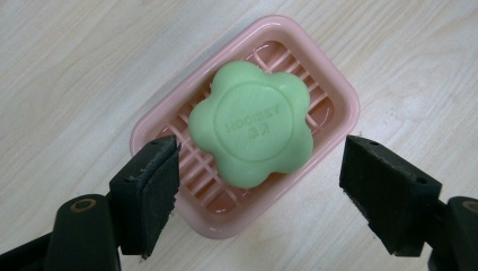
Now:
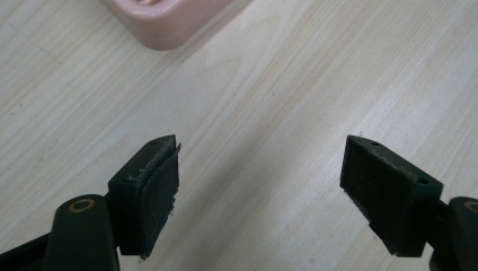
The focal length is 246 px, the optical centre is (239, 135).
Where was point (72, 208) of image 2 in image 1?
on the gripper
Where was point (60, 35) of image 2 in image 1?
hidden
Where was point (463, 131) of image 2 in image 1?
out of view
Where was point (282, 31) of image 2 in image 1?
[334, 204]
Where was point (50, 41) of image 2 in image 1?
hidden
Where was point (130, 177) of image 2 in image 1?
on the gripper
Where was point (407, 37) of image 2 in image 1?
hidden
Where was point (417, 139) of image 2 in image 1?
out of view
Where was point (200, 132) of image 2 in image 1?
out of view
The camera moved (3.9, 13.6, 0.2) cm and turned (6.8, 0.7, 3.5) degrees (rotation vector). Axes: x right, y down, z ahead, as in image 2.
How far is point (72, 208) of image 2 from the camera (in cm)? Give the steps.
Match in image 1: it moves with the camera, so can't triangulate
Estimated depth ≈ 6.4 cm
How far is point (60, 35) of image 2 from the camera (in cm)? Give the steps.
Match in image 1: hidden, so can't triangulate
Estimated depth ≈ 15.7 cm
